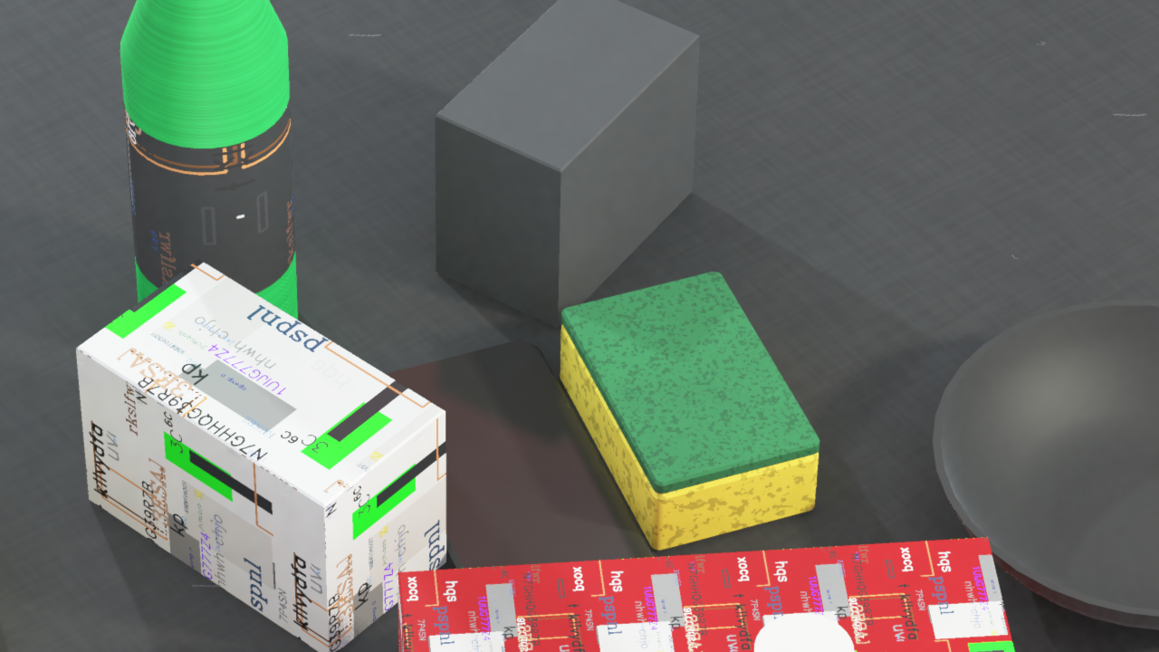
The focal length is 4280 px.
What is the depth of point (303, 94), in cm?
173.1
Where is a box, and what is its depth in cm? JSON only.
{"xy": [263, 455], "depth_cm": 147.1}
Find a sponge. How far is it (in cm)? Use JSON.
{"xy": [688, 410], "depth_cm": 155.0}
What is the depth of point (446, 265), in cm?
164.8
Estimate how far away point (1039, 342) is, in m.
1.585
